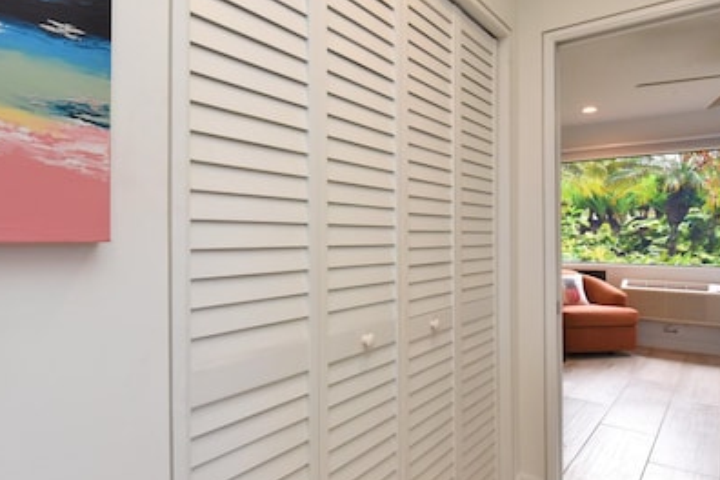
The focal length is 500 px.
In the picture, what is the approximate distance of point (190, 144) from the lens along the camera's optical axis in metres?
0.94

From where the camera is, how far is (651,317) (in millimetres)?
5260

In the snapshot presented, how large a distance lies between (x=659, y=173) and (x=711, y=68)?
2414 mm

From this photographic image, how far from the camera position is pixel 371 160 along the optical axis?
1.44m

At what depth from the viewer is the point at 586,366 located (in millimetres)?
4549

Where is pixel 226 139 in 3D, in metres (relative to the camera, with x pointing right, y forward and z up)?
(-0.28, 1.02, 0.21)

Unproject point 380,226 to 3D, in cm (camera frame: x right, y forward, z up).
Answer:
(6, 147, 4)

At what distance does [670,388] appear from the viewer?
3.93m

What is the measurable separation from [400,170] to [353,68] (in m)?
0.35

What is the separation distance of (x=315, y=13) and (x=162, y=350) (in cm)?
87

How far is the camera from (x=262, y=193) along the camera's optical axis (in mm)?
1096

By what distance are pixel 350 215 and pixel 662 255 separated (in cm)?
570

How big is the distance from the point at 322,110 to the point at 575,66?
3156mm

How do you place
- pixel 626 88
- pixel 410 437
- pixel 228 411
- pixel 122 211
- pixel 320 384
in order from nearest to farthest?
pixel 122 211, pixel 228 411, pixel 320 384, pixel 410 437, pixel 626 88

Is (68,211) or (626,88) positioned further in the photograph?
(626,88)

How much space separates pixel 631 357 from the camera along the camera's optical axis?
4888 millimetres

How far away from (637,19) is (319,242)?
173 centimetres

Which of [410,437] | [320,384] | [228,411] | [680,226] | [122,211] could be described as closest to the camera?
[122,211]

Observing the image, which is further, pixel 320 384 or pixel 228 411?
pixel 320 384

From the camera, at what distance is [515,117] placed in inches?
88.5

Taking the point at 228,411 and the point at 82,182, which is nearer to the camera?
the point at 82,182

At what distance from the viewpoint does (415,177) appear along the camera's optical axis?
164 cm

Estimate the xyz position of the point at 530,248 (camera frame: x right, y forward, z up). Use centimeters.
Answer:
(76, 223, -3)
